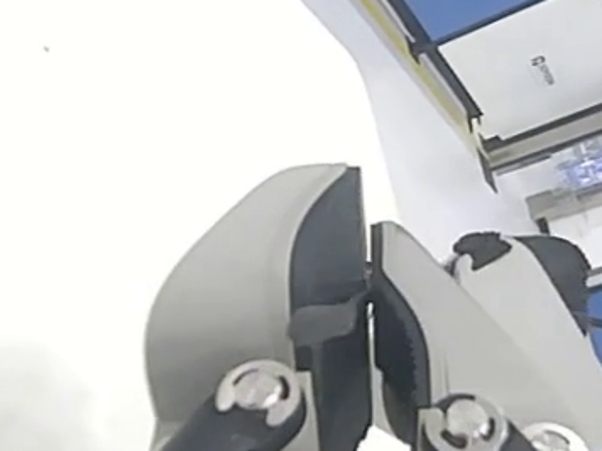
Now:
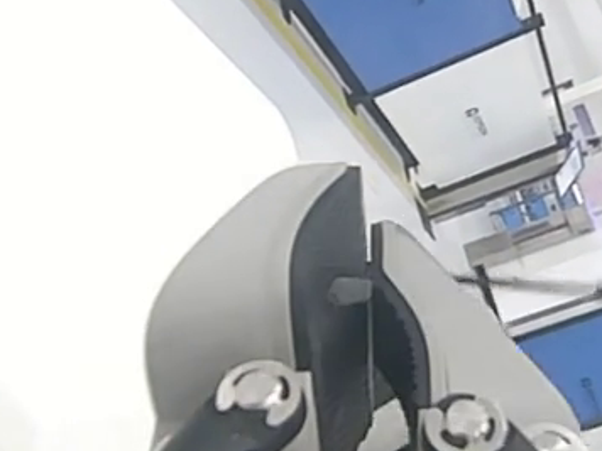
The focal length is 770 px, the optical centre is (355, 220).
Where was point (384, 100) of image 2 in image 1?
[448, 48]
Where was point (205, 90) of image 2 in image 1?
[279, 35]
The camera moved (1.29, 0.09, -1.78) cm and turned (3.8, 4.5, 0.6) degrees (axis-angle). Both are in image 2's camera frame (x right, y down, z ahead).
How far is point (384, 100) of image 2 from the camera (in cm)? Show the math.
Same point in image 1: (448, 48)
Lens distortion: small
Corrected for the turn = (448, 48) rotated by (-3.8, -4.5, -0.6) degrees = (385, 101)
Disparity in x = 385 - 384 = 1 px, too small to triangulate
Depth ≈ 359.0 cm
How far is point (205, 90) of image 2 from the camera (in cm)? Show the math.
Same point in image 1: (279, 35)
Lens distortion: small
Corrected for the turn = (279, 35) rotated by (-3.8, -4.5, -0.6) degrees = (217, 88)
Disparity in x = 217 - 205 = 12 px
Pixels from centre = 217 - 355 = -138 px
Depth = (focal length · move right - pixels from centre · move ahead) / disparity = (770 · 1.29 - (-138) · (-1.78)) / 12 = (993.3 - 245.64) / 12 = 747.66 / 12 = 62.3 cm
